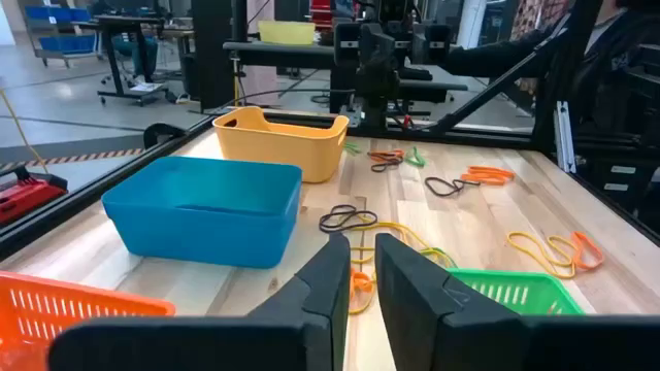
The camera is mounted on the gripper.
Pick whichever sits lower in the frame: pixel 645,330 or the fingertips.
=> pixel 645,330
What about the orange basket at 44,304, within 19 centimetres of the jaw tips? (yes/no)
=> no
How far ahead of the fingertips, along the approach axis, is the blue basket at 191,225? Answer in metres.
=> 0.189
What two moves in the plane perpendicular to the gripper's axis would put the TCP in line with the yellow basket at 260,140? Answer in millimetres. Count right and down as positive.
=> [-119, 46]
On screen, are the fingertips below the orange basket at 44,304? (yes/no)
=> no
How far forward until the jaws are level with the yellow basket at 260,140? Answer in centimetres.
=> 39.2
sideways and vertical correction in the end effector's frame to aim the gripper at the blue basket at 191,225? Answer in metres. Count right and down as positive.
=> [-0.146, 0.085]
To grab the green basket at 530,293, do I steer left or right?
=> right
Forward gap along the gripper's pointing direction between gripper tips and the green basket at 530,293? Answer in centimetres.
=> 12.3
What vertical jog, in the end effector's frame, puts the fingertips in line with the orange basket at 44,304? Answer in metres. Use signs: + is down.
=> 0.103
